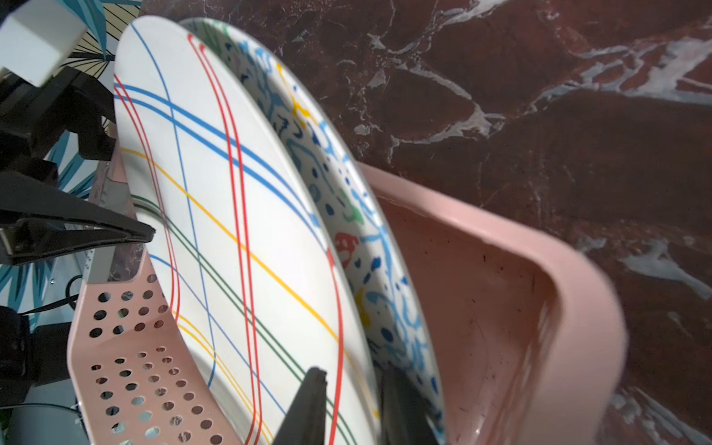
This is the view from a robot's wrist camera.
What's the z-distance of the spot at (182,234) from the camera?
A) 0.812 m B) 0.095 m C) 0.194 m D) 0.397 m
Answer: C
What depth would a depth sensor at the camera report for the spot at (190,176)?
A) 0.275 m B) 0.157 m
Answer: B
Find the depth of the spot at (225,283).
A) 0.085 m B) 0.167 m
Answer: B
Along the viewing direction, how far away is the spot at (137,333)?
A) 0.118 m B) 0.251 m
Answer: B
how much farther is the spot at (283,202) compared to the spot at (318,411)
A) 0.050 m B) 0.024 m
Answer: B
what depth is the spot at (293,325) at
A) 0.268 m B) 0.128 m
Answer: B
